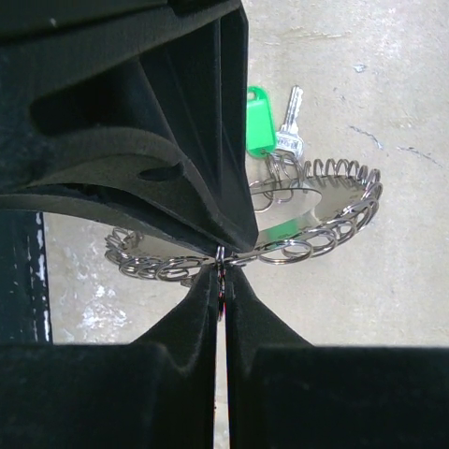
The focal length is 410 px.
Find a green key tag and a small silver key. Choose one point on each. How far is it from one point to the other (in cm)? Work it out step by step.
Green key tag: pixel (261, 133), depth ≈ 26.4 cm
Small silver key: pixel (289, 140), depth ≈ 28.4 cm
Difference in the image plane ≈ 2.1 cm
Depth difference = 28.4 - 26.4 = 2.0 cm
Distance = sqrt(difference in the image plane^2 + depth difference^2) = sqrt(2.1^2 + 2.0^2) = 2.9 cm
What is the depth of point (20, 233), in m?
0.289
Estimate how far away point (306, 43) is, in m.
0.275
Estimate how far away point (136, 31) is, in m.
0.059
